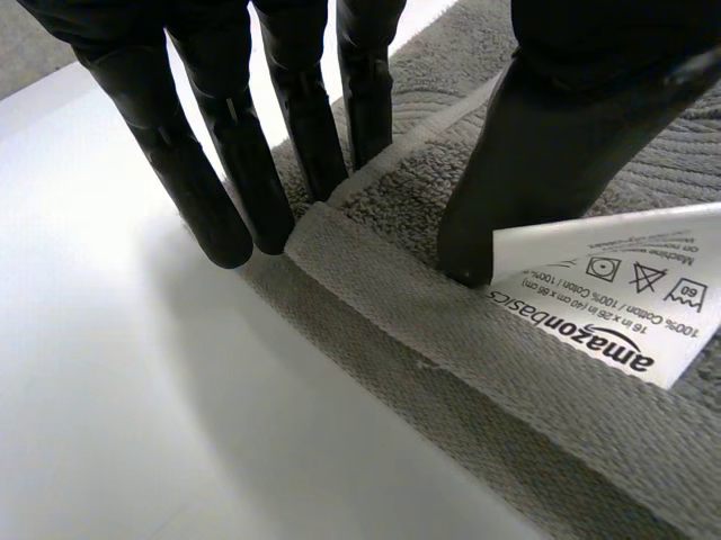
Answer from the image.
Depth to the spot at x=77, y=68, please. 45.9 cm
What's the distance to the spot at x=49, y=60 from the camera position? 47.0 cm
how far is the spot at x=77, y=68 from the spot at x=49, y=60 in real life 4.1 cm
